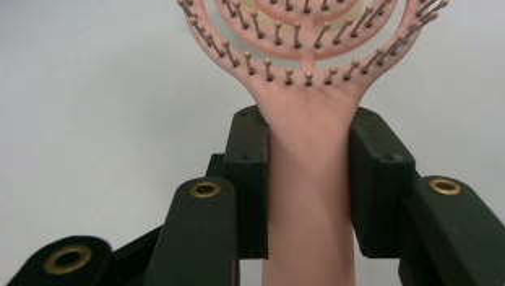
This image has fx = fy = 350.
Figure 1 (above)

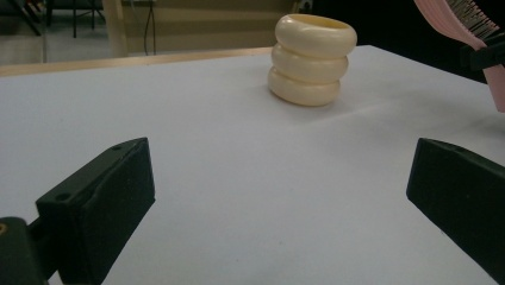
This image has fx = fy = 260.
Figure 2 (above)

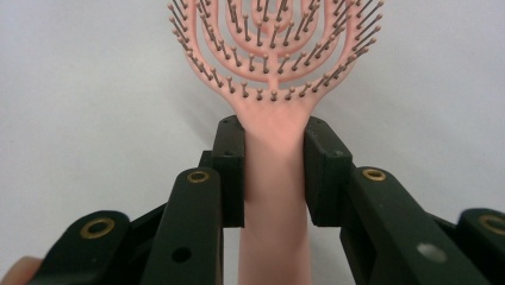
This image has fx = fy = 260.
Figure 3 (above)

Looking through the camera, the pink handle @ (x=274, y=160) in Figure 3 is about 3.6 inches away.
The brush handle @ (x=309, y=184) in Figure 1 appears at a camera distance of 3.6 inches.
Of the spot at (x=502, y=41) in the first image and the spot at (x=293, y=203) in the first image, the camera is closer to the spot at (x=293, y=203) in the first image.
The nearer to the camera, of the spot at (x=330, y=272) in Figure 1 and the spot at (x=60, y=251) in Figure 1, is the spot at (x=60, y=251) in Figure 1.
